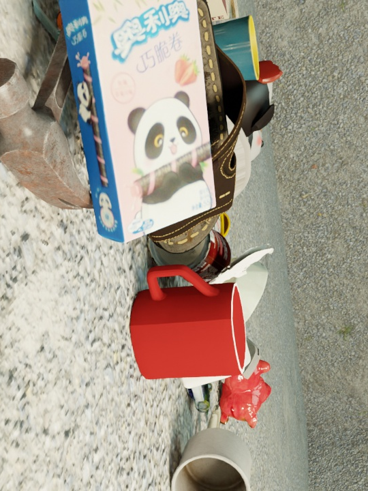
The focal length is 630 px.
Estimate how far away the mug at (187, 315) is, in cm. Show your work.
Edge pixels: (129, 323), (245, 323)
Actual span ≈ 11.2 cm
Span in pixels = 245 − 129 = 116 px
Distance from the camera = focal length × actual span ÷ span in pixels = 630 × 11.2 ÷ 116 = 60.8 cm
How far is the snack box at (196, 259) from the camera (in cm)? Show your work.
Edge pixels: (152, 260), (230, 250)
Actual span ≈ 9.0 cm
Span in pixels = √((230 − 152)² + (260 − 250)²) = 79 px
Distance from the camera = focal length × actual span ÷ span in pixels = 630 × 9.0 ÷ 79 = 71.8 cm
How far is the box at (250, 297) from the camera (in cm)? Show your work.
Edge pixels: (271, 248), (186, 388)
Actual span ≈ 18.7 cm
Span in pixels = √((271 − 186)² + (388 − 248)²) = 164 px
Distance from the camera = focal length × actual span ÷ span in pixels = 630 × 18.7 ÷ 164 = 71.8 cm
